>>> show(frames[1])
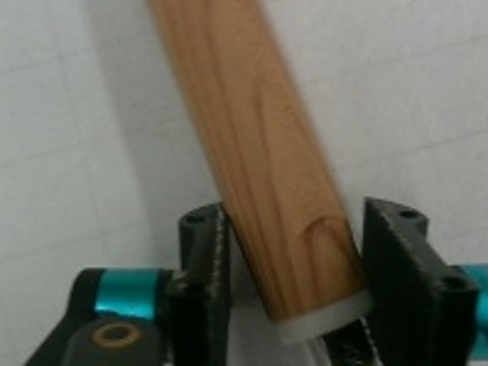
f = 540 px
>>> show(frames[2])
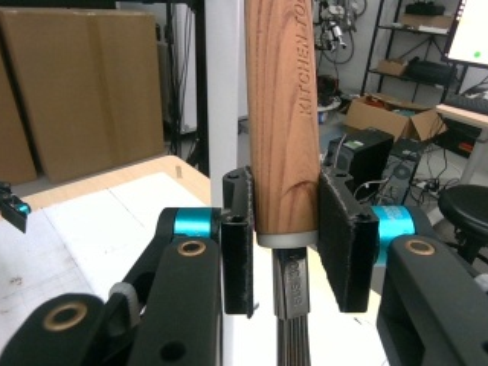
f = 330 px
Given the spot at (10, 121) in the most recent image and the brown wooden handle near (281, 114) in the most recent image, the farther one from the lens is the spot at (10, 121) in the most recent image.
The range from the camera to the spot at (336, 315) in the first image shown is 7.7 cm.
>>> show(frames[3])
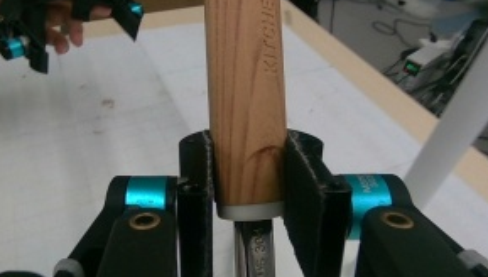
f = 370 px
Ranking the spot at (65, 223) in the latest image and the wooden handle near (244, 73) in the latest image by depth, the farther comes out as the spot at (65, 223) in the latest image.
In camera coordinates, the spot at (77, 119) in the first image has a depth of 11.3 cm.
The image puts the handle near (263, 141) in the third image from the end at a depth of 8.9 cm.
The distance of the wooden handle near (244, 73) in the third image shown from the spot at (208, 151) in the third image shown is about 2.3 cm.
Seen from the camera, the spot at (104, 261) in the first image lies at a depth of 10.8 cm.
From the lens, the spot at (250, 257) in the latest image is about 9.8 cm away.
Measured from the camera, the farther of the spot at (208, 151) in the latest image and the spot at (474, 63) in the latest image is the spot at (474, 63) in the latest image.
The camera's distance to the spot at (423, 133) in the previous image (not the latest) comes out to 240.7 cm.
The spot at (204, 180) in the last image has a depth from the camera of 8.4 cm.
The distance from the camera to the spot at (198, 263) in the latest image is 8.0 cm.
